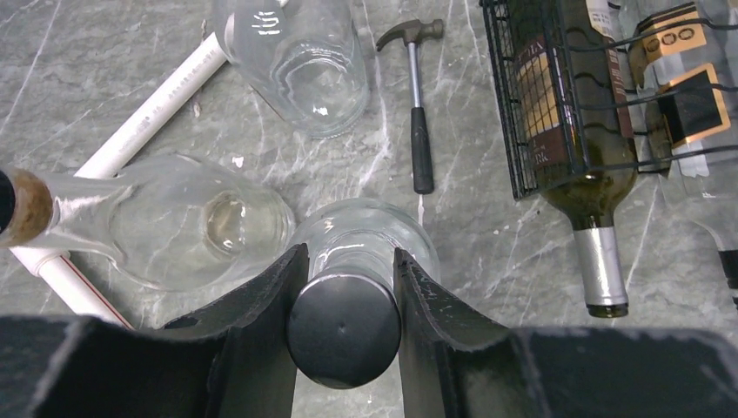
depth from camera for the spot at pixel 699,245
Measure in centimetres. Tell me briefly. The estimated depth of the spot at pixel 699,245 from the camera is 33.4 cm.
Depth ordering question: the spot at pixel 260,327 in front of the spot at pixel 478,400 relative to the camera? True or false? False.
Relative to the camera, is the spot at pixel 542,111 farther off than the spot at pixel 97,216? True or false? True.
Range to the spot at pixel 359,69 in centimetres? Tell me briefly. Relative to the camera, the spot at pixel 359,69 sits at a depth of 30.1 cm.
